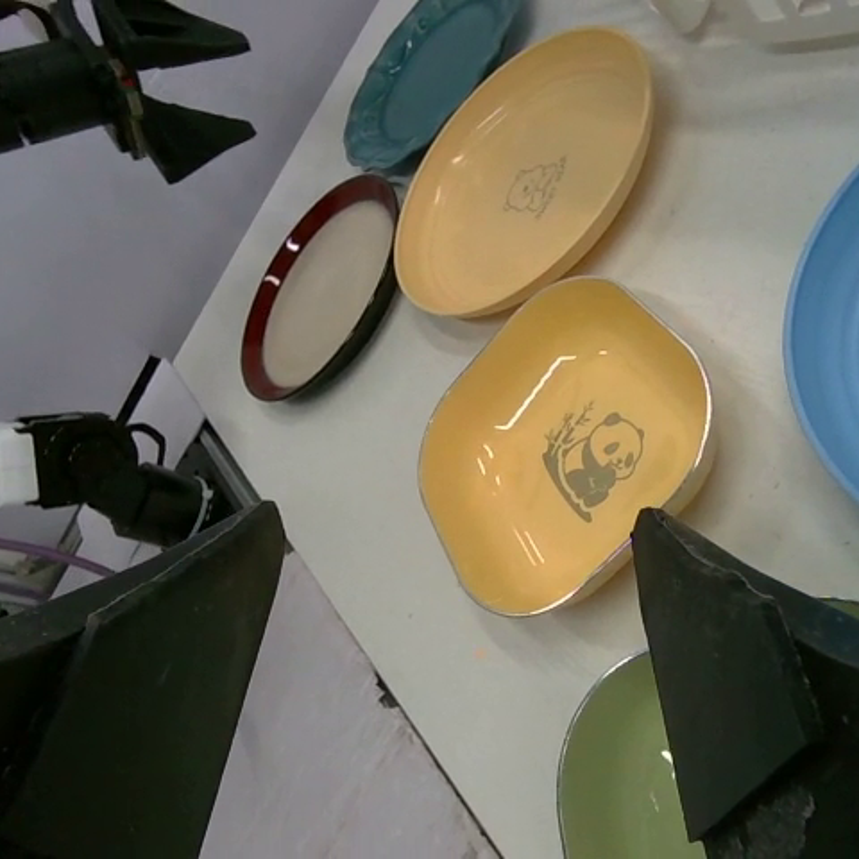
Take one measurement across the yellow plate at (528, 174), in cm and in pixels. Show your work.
Actual size ≈ 19.3 cm
Edges: (414, 299), (640, 50)
Size in the image = √((640 − 414)² + (299 − 50)²) = 336 px
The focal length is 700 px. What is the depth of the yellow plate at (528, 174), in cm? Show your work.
Distance = focal length × actual size ÷ size in the image = 700 × 19.3 ÷ 336 = 40.2 cm
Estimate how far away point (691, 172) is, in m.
0.357
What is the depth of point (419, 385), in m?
0.454
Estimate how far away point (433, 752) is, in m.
0.339
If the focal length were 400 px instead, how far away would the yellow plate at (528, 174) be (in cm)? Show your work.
Distance = focal length × actual size ÷ size in the image = 400 × 19.3 ÷ 336 = 23.0 cm
